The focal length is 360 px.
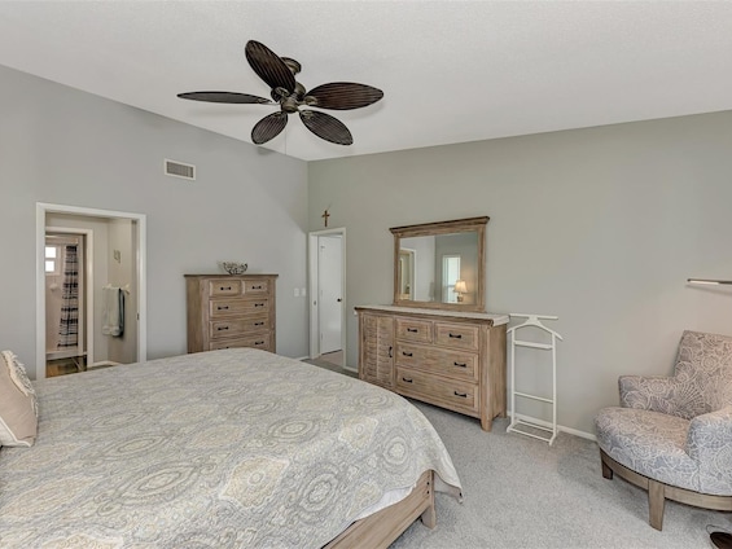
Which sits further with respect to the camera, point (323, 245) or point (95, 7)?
point (323, 245)

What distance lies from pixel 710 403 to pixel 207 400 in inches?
121

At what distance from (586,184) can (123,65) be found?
12.6 ft

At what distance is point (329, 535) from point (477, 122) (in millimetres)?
3232

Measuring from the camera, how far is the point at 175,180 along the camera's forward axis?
4.08 metres

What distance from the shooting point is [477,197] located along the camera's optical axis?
3762 mm

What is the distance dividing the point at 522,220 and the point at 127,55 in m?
3.48

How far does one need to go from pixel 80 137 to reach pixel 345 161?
2876 millimetres

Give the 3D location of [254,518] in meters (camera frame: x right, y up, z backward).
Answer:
(-0.38, -0.83, -1.23)

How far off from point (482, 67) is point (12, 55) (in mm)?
3457

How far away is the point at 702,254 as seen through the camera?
2.63 m

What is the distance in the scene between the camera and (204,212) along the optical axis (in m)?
4.32

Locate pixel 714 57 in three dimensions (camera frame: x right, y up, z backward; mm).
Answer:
(2031, 1264, -2073)

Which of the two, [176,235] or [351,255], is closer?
[176,235]

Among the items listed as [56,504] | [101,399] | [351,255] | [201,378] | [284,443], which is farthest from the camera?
[351,255]

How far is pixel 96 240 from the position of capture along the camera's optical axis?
18.1 feet

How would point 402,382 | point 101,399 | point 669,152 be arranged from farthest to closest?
1. point 402,382
2. point 669,152
3. point 101,399

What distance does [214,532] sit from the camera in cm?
114

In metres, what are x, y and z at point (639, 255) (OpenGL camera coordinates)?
(2.19, 0.15, -2.86)

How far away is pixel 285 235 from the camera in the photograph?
5.23 metres

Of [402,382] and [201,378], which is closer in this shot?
[201,378]

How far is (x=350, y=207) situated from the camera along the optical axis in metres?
4.98

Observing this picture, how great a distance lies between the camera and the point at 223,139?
176 inches
